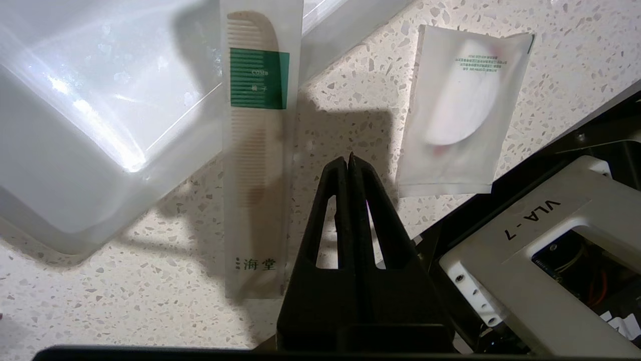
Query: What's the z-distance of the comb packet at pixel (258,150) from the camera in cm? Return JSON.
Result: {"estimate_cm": 17.7}
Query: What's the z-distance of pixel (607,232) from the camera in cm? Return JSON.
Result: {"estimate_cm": 27.5}
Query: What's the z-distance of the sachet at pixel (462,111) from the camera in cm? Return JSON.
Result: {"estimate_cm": 18.0}
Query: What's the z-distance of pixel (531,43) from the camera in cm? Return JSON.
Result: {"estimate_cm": 17.5}
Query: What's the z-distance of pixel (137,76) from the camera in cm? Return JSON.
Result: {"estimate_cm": 27.2}
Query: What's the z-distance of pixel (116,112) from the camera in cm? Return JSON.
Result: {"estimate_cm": 27.5}
